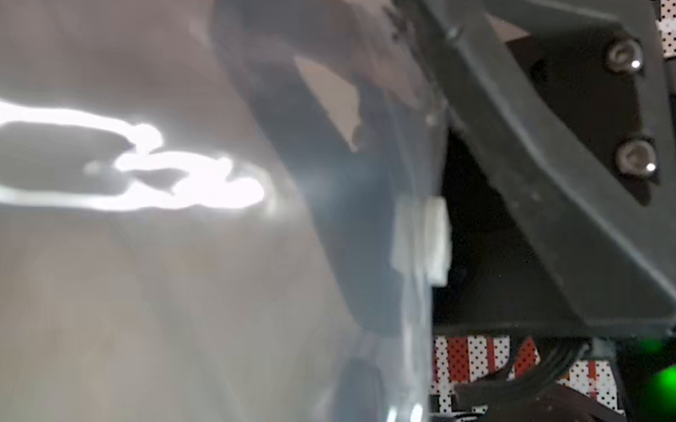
Let me know whether pixel [655, 154] is farther from the camera than 40 mm. Reply YES or NO. YES
Checking: how far is pixel [510, 85] from my camera right now, in millimeters? 77
300 mm — is pixel [625, 39] closer than that to the camera? Reply YES or NO. YES
Pixel [510, 85] from pixel [625, 39], distance, in millimeters? 45
Quick one: depth of pixel [605, 263], in millimeters? 92
